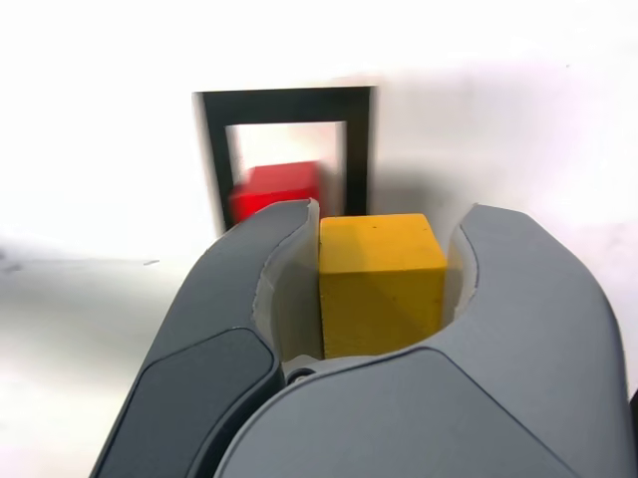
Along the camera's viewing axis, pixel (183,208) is 245 millimetres out.
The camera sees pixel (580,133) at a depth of 212 millimetres.
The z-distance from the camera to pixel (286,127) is 216 millimetres.
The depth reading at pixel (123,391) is 341 millimetres.
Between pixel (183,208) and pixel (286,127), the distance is 84 millimetres.
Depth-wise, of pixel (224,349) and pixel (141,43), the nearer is pixel (224,349).
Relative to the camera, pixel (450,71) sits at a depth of 198 millimetres.
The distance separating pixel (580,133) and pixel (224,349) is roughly 228 millimetres.
